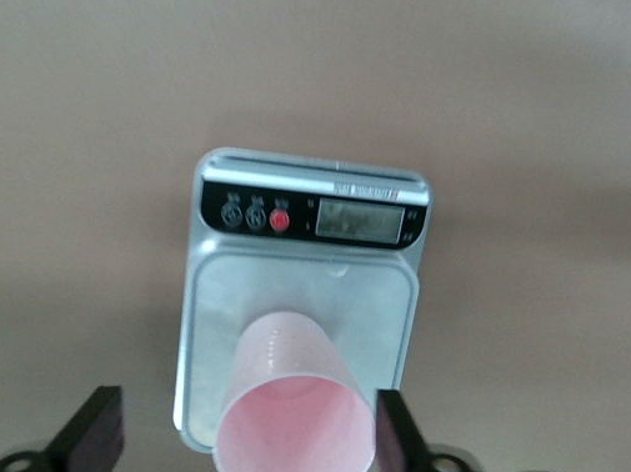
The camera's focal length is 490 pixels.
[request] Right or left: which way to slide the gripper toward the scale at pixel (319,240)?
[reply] Right.
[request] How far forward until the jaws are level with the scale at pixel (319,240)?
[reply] 141 mm.
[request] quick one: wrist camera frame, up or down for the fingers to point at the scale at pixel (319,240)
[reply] Up.
